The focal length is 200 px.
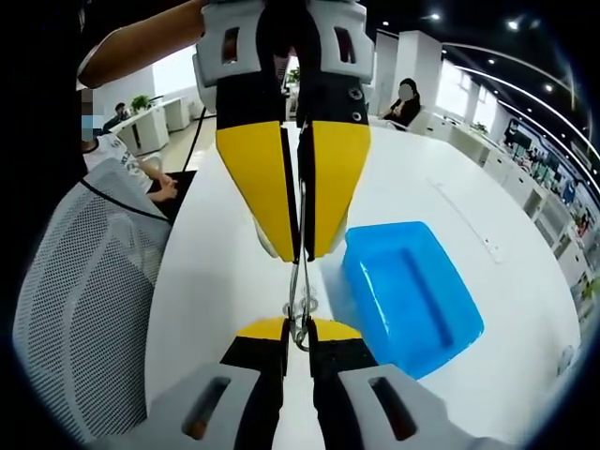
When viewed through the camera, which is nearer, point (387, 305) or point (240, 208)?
point (387, 305)

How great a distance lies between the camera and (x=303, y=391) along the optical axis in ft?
0.447

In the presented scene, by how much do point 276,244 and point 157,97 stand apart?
196.29 inches

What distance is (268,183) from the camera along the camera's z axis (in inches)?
2.37

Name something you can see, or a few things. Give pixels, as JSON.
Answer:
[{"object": "tweezers", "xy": [294, 280]}]

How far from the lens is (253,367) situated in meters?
0.059

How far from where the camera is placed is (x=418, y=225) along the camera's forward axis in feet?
0.744

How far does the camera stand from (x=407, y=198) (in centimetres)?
36.4

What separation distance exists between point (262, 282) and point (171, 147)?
341.1cm

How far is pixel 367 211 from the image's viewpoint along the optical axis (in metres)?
0.323

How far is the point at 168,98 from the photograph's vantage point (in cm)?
296.7

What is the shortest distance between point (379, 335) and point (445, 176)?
0.561 m

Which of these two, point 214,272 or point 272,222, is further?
point 214,272

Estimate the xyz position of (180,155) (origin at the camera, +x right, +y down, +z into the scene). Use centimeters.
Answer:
(-170.5, -103.9, 227.0)

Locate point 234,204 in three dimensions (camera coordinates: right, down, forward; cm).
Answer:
(-11.3, -4.1, 31.9)

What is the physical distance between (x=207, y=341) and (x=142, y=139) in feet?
12.185

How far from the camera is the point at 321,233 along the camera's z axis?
6.8cm

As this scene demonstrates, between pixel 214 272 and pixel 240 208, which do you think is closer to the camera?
pixel 214 272
